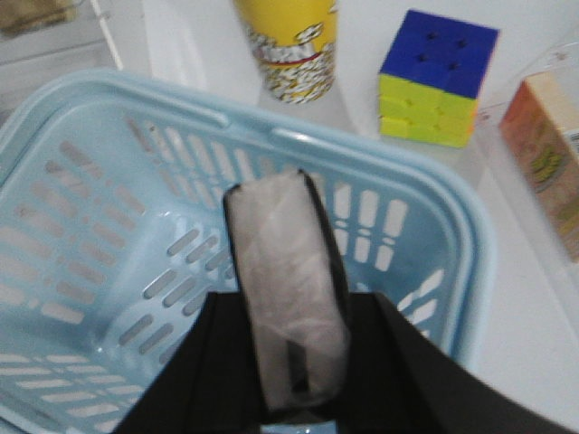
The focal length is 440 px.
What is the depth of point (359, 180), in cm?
28.2
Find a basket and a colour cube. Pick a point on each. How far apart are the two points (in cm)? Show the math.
Basket: at (119, 162), depth ≈ 37.6 cm
Colour cube: at (432, 71), depth ≈ 40.0 cm
Difference across the image ≈ 28.3 cm
Depth difference = 40.0 - 37.6 = 2.4 cm
Total distance = sqrt(difference across the image^2 + depth difference^2) = sqrt(28.3^2 + 2.4^2) = 28.4 cm
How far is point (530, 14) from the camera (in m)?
0.525
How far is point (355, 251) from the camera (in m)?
0.383
